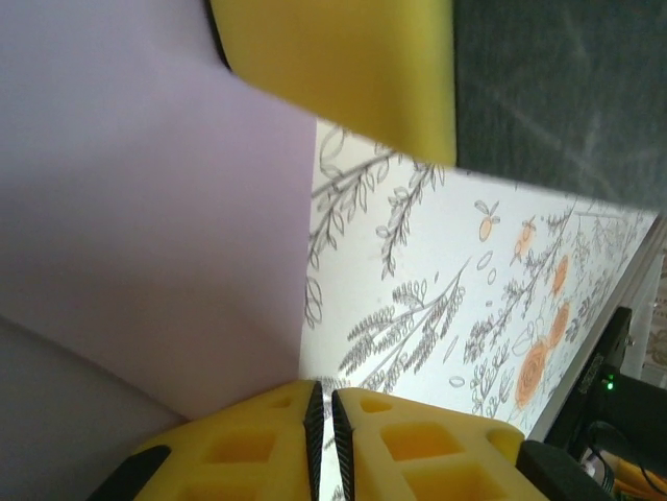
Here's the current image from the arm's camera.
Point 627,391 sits 305 mm from the camera.
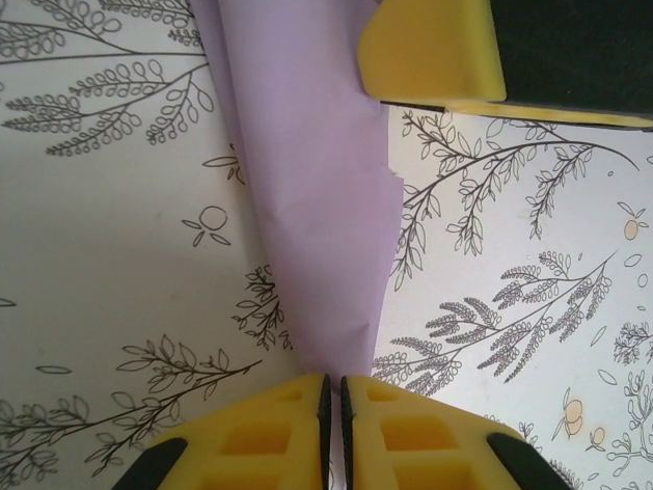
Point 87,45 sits 80 mm from the camera.
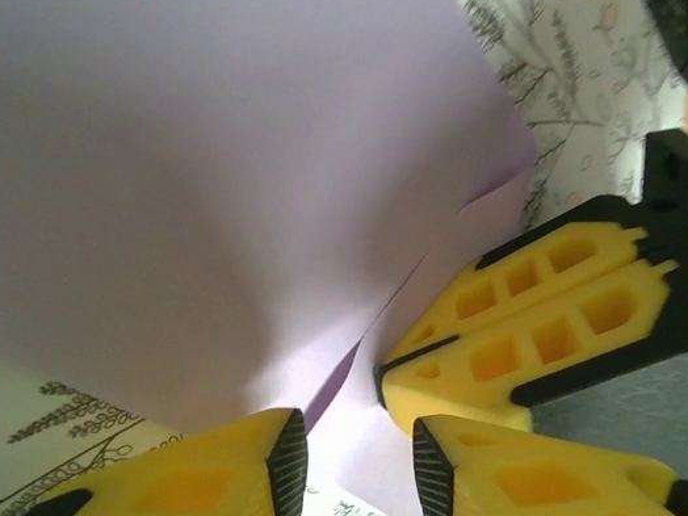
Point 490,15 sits 110 mm from the camera.
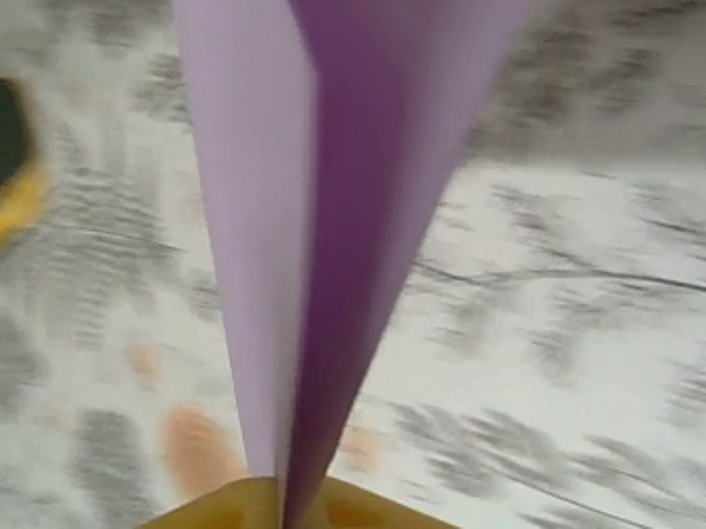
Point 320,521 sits 81 mm from the camera.
